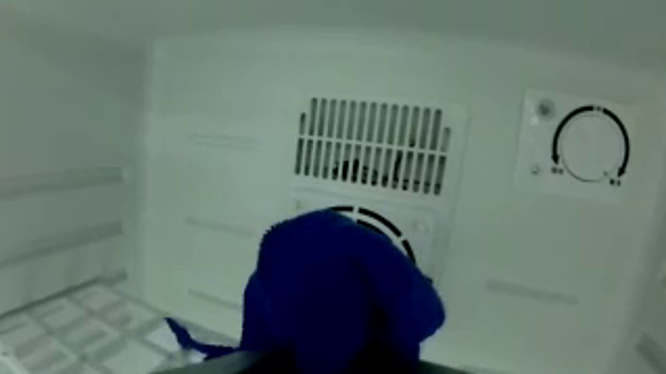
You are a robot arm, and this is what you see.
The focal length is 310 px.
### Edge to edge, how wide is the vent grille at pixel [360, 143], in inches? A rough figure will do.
2 in

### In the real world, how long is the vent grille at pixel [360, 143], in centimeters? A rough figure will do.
9 cm

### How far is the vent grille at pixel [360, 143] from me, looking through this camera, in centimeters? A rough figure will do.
18 cm

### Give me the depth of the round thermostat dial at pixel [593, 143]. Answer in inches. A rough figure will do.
5 in

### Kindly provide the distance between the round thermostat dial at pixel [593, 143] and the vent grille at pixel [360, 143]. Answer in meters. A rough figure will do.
0.13 m

